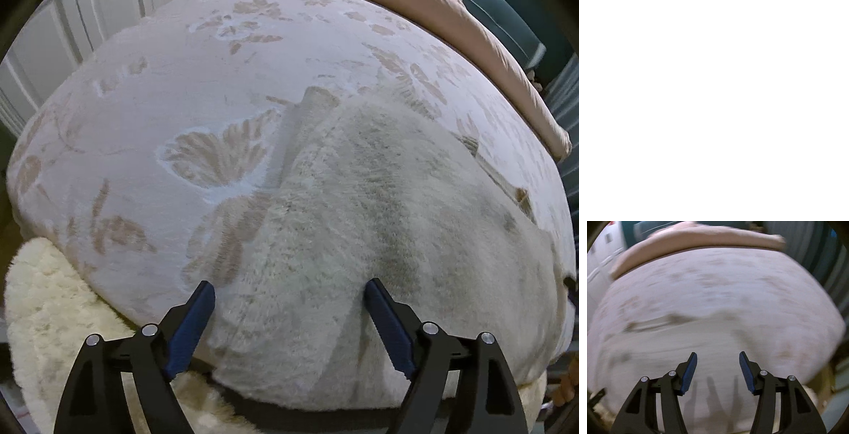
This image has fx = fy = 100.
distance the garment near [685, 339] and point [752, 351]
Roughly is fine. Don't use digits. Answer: Fourteen centimetres.
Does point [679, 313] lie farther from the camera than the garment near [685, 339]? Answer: Yes.
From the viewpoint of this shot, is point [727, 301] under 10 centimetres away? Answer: No.
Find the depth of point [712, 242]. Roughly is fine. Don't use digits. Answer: Fifty-five centimetres.
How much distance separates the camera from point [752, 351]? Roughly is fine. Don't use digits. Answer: Nineteen centimetres.
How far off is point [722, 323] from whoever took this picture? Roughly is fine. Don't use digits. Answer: Twenty-three centimetres.
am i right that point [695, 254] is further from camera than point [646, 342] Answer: Yes.
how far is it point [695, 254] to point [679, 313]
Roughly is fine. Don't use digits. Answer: Forty-five centimetres.
